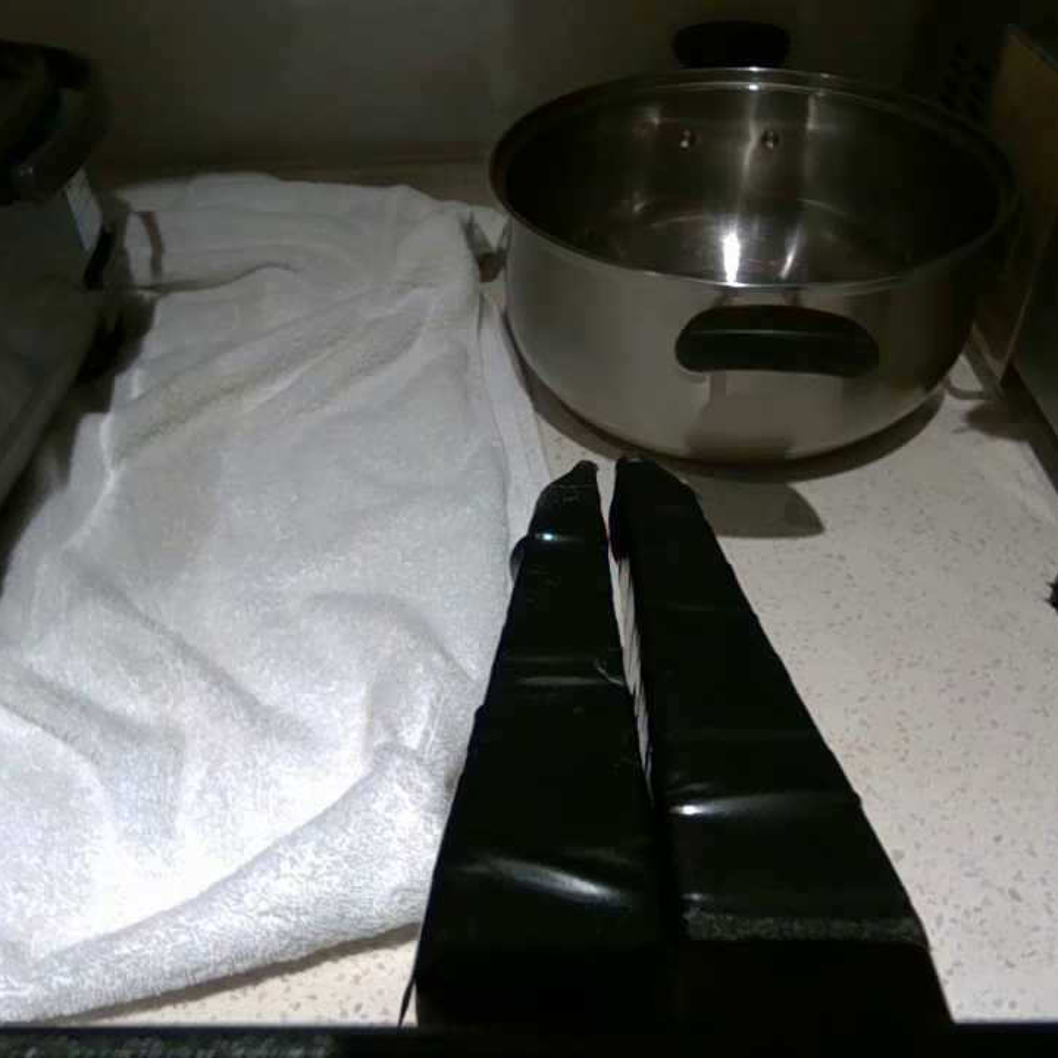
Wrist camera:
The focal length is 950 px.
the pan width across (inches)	8
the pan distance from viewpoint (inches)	22
